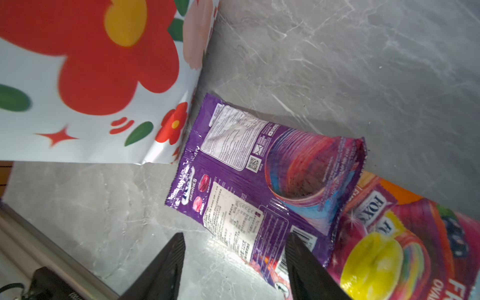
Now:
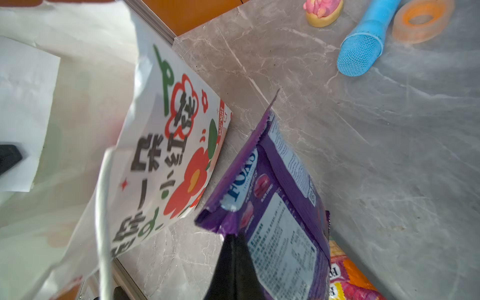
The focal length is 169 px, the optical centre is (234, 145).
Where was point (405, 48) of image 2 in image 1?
out of view
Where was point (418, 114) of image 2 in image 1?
out of view
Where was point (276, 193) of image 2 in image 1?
moved
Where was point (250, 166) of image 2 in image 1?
moved
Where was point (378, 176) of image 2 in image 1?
out of view
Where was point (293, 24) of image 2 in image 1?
out of view
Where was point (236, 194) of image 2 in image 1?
moved
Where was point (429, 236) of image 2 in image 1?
out of view
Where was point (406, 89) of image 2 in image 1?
out of view
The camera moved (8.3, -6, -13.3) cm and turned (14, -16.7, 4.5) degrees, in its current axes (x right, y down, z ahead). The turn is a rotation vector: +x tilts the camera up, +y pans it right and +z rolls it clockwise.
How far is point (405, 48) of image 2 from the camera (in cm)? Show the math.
In image 1: out of view, so can't triangulate
Depth ≈ 22.2 cm
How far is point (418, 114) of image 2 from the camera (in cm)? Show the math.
In image 1: out of view, so can't triangulate
Depth ≈ 19.6 cm
